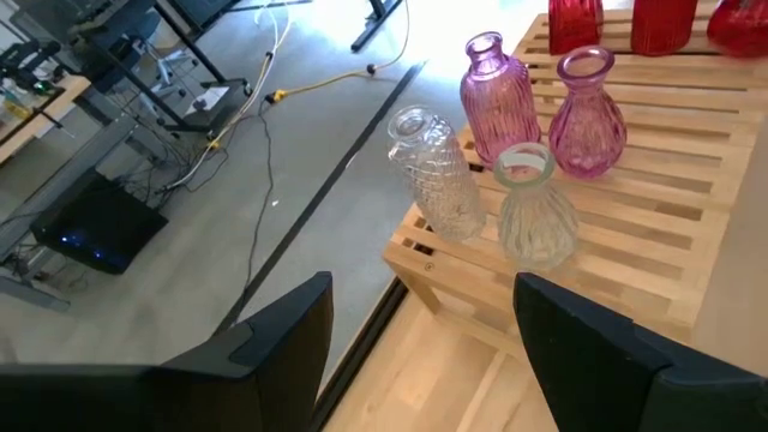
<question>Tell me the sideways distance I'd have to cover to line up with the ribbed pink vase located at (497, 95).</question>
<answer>Right by 8.1 centimetres</answer>
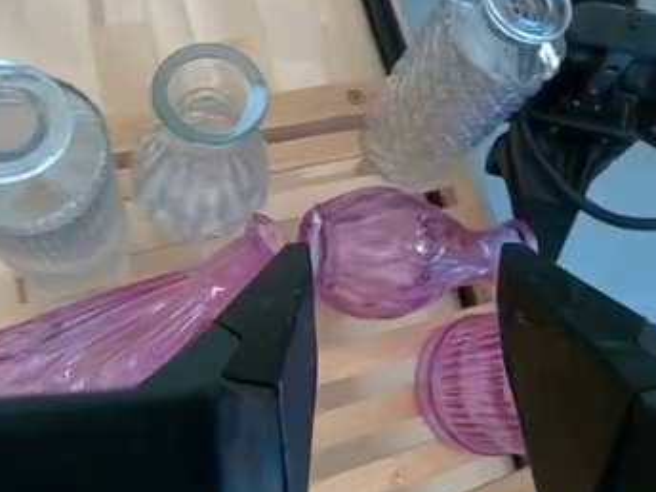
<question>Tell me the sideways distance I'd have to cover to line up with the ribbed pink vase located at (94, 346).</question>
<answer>Left by 12.3 centimetres</answer>
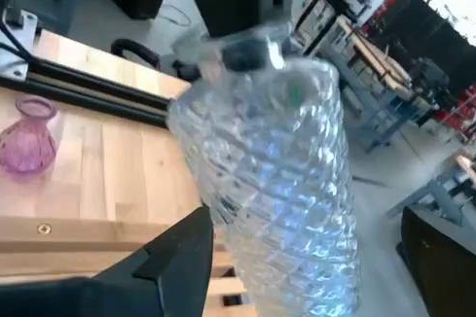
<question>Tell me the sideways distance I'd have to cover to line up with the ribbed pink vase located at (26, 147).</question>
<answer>Left by 31.7 centimetres</answer>
